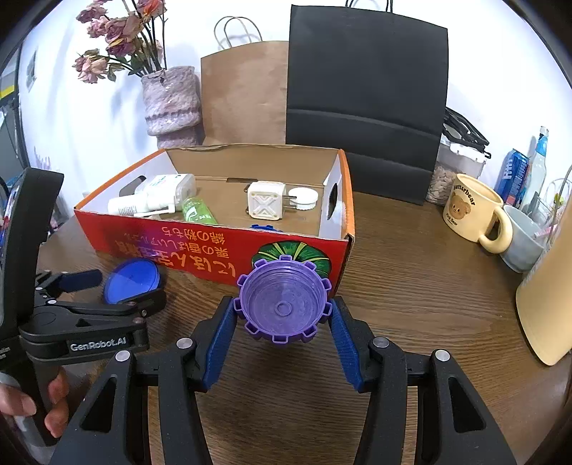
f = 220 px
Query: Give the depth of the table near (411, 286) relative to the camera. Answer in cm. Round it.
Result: Roughly 19 centimetres from the viewpoint.
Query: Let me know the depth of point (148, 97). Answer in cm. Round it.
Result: The camera is 31 centimetres from point (148, 97).
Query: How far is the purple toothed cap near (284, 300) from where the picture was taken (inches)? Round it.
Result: 5 inches, roughly.
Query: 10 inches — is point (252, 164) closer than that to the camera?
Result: No.
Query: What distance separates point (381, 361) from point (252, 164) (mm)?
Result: It comes to 342 millimetres.
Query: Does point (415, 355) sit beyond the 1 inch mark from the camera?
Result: Yes.
